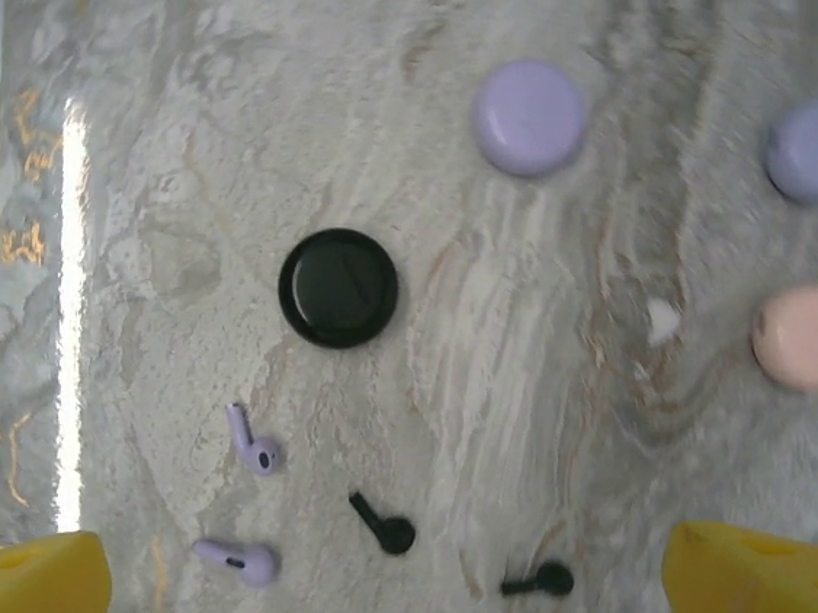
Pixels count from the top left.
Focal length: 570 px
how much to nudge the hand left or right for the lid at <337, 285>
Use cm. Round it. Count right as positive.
-2

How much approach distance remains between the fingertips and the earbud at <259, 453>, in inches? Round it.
5

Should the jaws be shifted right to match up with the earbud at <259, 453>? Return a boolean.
false

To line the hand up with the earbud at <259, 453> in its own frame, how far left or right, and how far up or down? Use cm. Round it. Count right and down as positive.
(-5, 7)

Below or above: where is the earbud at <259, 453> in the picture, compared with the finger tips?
above

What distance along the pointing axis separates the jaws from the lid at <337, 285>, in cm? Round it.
14

